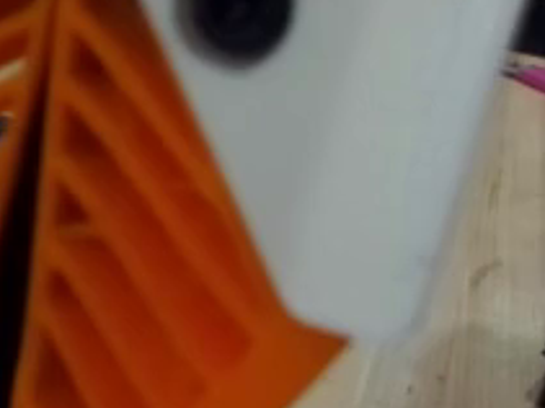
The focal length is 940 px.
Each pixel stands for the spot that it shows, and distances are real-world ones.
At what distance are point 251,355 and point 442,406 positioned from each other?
364mm

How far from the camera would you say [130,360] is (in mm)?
119

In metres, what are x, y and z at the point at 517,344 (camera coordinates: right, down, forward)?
(0.128, 0.075, 0.520)

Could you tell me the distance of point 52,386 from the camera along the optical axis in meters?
0.126

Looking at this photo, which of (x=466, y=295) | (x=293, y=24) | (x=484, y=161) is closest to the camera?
(x=293, y=24)

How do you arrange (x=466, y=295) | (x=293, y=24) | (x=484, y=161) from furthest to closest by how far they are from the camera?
(x=484, y=161)
(x=466, y=295)
(x=293, y=24)

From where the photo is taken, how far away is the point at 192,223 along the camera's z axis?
0.112 metres

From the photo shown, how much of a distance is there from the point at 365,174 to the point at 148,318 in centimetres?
3.6

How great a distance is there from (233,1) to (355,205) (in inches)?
0.97

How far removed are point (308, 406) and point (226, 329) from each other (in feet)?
1.093

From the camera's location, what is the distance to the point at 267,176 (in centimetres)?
10.4

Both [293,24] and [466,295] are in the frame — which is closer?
[293,24]

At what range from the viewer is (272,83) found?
0.335 ft

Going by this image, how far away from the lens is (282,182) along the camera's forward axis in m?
0.104

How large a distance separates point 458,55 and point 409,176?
0.013m

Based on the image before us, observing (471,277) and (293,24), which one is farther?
(471,277)

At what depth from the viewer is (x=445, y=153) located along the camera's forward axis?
100 mm

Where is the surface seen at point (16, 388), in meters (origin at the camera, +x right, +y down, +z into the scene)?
(-0.036, 0.026, 0.127)

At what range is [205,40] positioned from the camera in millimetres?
102

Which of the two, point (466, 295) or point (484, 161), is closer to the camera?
point (466, 295)

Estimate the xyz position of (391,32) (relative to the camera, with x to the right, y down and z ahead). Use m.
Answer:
(0.011, -0.017, 0.099)

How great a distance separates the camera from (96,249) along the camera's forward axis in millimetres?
121

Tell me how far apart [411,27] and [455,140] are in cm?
1.2
